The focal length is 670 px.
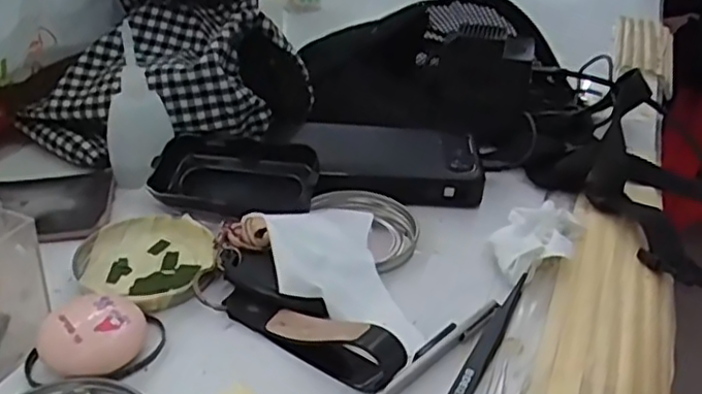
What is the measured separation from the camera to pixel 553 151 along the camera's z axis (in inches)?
19.65

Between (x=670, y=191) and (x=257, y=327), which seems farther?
(x=670, y=191)

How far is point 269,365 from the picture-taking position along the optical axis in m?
0.339

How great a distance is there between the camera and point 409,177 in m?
0.460

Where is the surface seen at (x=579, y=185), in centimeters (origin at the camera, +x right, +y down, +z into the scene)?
(16.8, -0.9, 49.3)

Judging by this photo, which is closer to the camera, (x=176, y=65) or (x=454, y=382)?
(x=454, y=382)

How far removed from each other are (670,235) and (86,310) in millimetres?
351

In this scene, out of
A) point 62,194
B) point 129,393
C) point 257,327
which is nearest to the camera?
point 129,393

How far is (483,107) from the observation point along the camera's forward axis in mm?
571

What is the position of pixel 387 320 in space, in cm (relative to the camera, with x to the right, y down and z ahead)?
(2.0, 6.7, 36.5)

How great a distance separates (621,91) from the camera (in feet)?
1.815

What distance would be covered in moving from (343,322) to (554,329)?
116 mm

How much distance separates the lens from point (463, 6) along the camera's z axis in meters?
0.602

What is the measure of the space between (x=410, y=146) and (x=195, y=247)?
16.9 centimetres

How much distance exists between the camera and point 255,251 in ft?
1.243

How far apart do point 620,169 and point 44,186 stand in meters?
0.414

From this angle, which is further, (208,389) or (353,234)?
(353,234)

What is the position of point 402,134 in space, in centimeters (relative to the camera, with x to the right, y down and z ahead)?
(3.8, -4.6, 50.0)

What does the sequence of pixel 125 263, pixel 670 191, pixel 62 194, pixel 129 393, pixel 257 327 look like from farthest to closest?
pixel 670 191
pixel 62 194
pixel 125 263
pixel 257 327
pixel 129 393

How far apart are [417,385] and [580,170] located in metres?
0.247

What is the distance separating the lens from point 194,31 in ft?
1.661

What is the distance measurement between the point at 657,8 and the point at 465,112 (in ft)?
2.159

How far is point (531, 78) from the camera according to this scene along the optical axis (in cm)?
57.6
